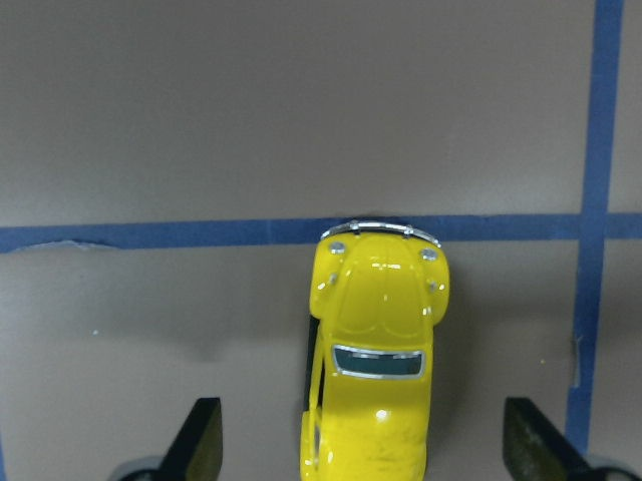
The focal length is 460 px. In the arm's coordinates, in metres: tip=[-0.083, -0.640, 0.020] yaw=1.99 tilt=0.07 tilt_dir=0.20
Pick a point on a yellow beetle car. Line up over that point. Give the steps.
Yellow beetle car: pixel (379, 290)
Where the gripper would land: (359, 408)
Error right in the image ≈ 0.006 m
Error up in the image ≈ 0.043 m
Image right, in the arm's axes = (cos(yaw), sin(yaw)) = (cos(1.99), sin(1.99)) = (-0.407, 0.913)
Image up, in the arm's axes = (-sin(yaw), cos(yaw)) = (-0.913, -0.407)
Move = error right × image right + error up × image up = 0.006 × (-0.407, 0.913) + 0.043 × (-0.913, -0.407) = (-0.042, -0.012) m
New position = tip + move = (-0.083, -0.640) + (-0.042, -0.012) = (-0.125, -0.652) m
Distance to move = √((-0.042)² + (-0.012)²) = 0.044 m
Lined up already (within 0.02 m)? 0.044 ≥ 0.02, so no
